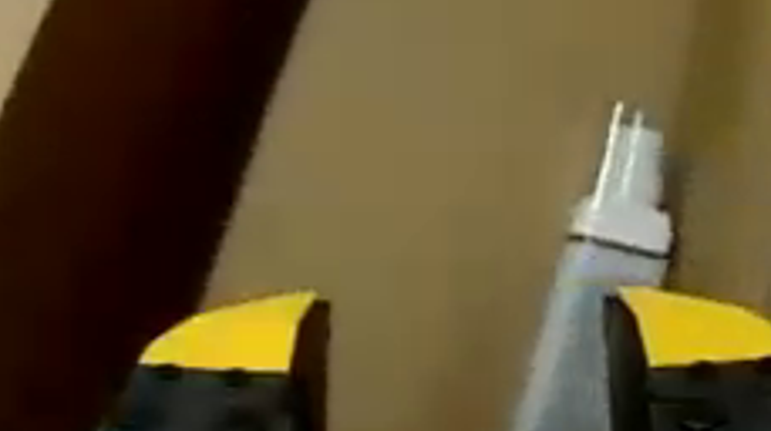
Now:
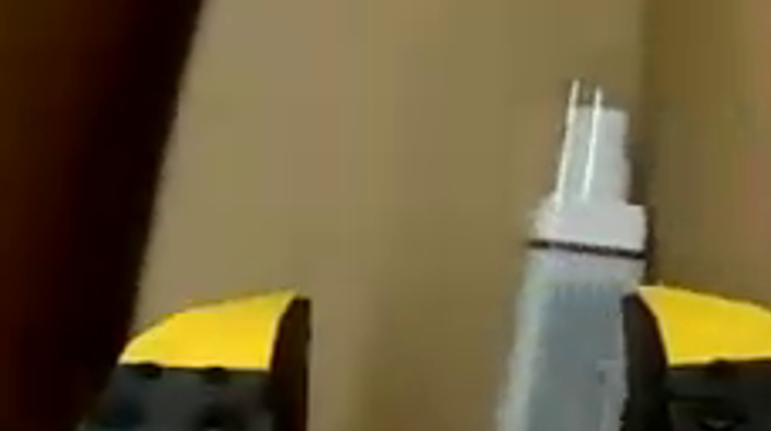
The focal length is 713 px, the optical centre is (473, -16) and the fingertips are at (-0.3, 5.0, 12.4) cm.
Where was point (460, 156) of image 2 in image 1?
[513, 161]
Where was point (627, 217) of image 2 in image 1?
[655, 221]
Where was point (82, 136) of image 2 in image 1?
[182, 125]
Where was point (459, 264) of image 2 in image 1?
[506, 251]
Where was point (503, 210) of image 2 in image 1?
[547, 208]
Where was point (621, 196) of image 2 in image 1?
[651, 204]
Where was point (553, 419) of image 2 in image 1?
[572, 395]
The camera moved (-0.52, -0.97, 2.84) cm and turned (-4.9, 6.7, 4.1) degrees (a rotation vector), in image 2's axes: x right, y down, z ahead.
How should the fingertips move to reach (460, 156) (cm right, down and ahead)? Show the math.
Same point in image 1: (513, 161)
Lens distortion: small
Corrected for the turn = (513, 161) rotated by (4.9, -6.7, -4.1) degrees = (440, 97)
Parallax in y = 97 - 156 = -59 px
Pixels from centre = 97 - (-16) = 113 px
Depth = (focal length · move down - pixels from centre · move ahead) / parallax = (713 · (-0.97) - 113 · 2.84) / (-59) = (-691.61 - 320.92) / (-59) = -1012.53 / (-59) = 17.2 cm
Right of the camera = (x - centre x) · depth / focal length = (460 - 473) · 17.2 / 713 = -0.3 cm
Down from the camera = (y - centre y) · depth / focal length = (156 - (-16)) · 17.2 / 713 = 4.1 cm
Offset = (right, down, depth) - fingertips = (-0.3, 4.1, 17.2) - (-0.3, 5.0, 12.4) = (0.0, -0.9, 4.8) cm
Would closing now pinch that exact spot? no
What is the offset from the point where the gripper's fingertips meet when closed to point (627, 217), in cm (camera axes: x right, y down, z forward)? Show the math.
Same point in image 1: (655, 221)
Lens distortion: significant, but it mostly cancels in the depth
Corrected for the turn = (655, 221) rotated by (4.9, -6.7, -4.1) degrees = (579, 140)
Parallax in y = 140 - 217 = -77 px
Pixels from centre = 140 - (-16) = 156 px
Depth = (focal length · move down - pixels from centre · move ahead) / parallax = (713 · (-0.97) - 156 · 2.84) / (-77) = (-691.61 - 443.04) / (-77) = -1134.65 / (-77) = 14.7 cm
Right of the camera ≈ 3.4 cm
Down from the camera ≈ 5.1 cm
Offset = (right, down, depth) - fingertips = (3.4, 5.1, 14.7) - (-0.3, 5.0, 12.4) = (3.7, 0.1, 2.3) cm
Would closing now pinch that exact spot? no
